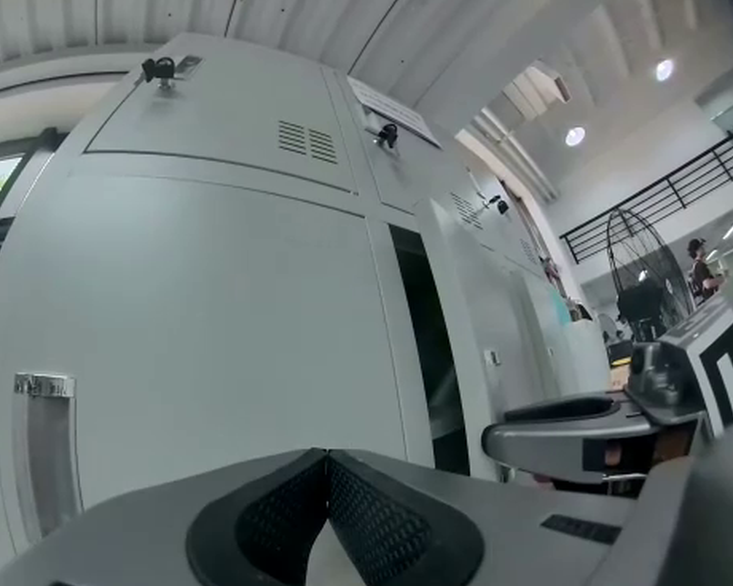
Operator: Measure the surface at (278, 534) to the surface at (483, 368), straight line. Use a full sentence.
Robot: As the crow flies, the surface at (278, 534) to the surface at (483, 368) is 6.3in.
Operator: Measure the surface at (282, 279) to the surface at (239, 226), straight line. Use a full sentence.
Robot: As the crow flies, the surface at (282, 279) to the surface at (239, 226) is 2.0in.
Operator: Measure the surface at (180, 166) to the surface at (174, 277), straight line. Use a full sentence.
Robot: As the crow flies, the surface at (180, 166) to the surface at (174, 277) is 4.1in.
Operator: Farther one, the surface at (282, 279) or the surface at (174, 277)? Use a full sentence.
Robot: Between the surface at (282, 279) and the surface at (174, 277), the one lying at greater depth is the surface at (282, 279).
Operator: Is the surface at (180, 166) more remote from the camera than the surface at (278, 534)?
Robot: yes
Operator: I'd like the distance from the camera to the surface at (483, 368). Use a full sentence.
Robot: The range from the camera to the surface at (483, 368) is 6.4in.
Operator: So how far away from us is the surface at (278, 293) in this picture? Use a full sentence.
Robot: The surface at (278, 293) has a depth from the camera of 5.9in.
